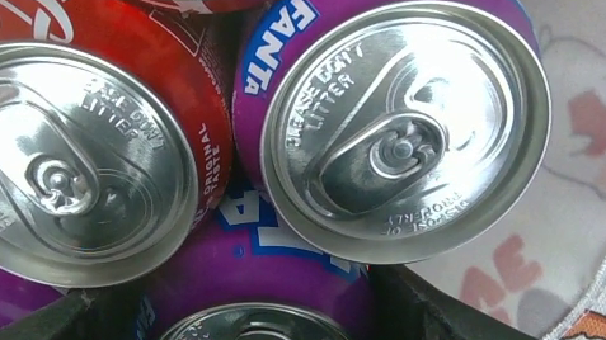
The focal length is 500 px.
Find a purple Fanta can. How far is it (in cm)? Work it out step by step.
Position in the image: (390, 108)
Opposite edges: (269, 196), (524, 11)
Size in the image = sqrt((524 - 269)^2 + (196 - 11)^2) = 315 px
True size ≈ 5.8 cm
Depth = focal length * true size / size in the image = 500 * 5.8 / 315 = 9.2 cm
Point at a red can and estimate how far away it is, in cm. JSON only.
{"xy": [156, 93], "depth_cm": 8.8}
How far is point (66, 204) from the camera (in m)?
0.099
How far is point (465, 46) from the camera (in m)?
0.087
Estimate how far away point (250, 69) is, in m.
0.096
